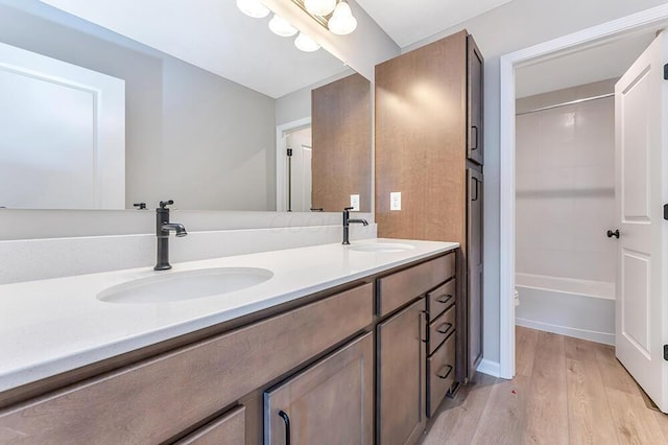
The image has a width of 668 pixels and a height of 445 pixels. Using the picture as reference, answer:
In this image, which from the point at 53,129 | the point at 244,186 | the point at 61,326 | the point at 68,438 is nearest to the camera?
the point at 68,438

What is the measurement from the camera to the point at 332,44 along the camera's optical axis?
166cm

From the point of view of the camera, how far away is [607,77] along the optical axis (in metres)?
2.62

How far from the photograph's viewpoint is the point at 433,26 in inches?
78.8

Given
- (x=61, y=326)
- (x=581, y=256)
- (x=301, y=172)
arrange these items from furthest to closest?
(x=581, y=256), (x=301, y=172), (x=61, y=326)

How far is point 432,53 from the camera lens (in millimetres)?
1697

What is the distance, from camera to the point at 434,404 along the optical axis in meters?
1.30

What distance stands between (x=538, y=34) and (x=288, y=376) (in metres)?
2.21

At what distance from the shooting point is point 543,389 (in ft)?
5.43

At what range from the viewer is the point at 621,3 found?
1.48 meters

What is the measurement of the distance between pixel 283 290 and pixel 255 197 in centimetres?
73

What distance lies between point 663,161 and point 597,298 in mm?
1280

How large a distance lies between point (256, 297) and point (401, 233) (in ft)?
4.63

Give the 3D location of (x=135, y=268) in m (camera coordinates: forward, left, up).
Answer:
(0.88, 0.60, -0.14)

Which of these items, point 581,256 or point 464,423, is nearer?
point 464,423

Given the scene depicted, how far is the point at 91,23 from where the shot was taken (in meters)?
0.83

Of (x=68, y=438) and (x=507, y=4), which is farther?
(x=507, y=4)

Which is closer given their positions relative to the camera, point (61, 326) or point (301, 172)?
point (61, 326)

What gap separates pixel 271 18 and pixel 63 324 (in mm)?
1417

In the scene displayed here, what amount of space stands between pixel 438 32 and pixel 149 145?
205cm

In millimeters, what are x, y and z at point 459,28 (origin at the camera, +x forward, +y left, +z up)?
(1970, -853, 1313)

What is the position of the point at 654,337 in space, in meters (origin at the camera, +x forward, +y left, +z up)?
(1.51, -1.67, -0.60)

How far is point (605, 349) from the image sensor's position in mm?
2129
